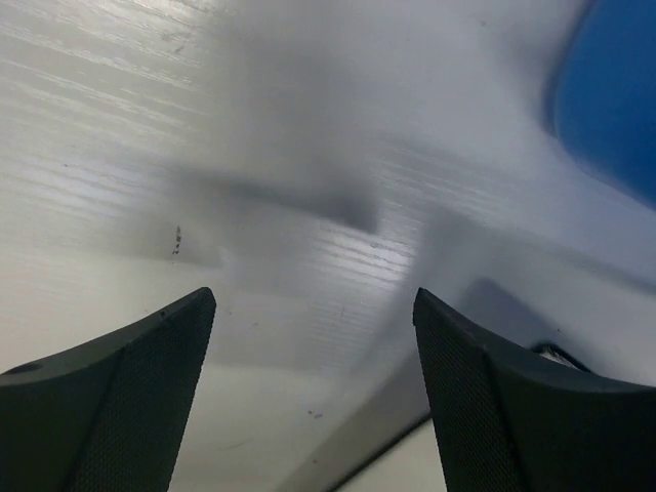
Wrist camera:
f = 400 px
Question: How far is it from pixel (366, 273) over to pixel (187, 398), in centimetres? Roughly is fine.
Answer: about 9 centimetres

Question: Which is the closer of the two, pixel (187, 398) or pixel (366, 273)?
Answer: pixel (187, 398)

Question: farther from camera: pixel (316, 197) than pixel (549, 255)?
Answer: no

Question: Depth to pixel (309, 269), please. (in centimetres) Roughly is fine.
Answer: about 17 centimetres

Question: Need depth of pixel (281, 458) from the camera. (in centimetres) Roughly is fine.
Answer: about 22 centimetres

Question: How far does pixel (549, 255) sit from pixel (309, 269), in centimetres? Roughly is fine.
Answer: about 11 centimetres

Question: Tell me the distance from the viewpoint to pixel (642, 340). (in centimetres) Roughly is fine.
Answer: about 23 centimetres

